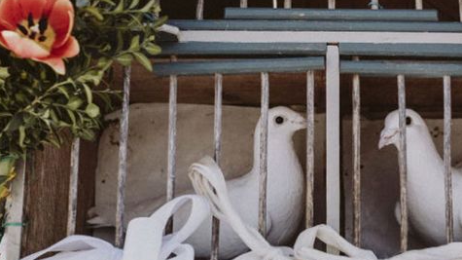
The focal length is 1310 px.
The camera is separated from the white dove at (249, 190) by 1.5 metres.
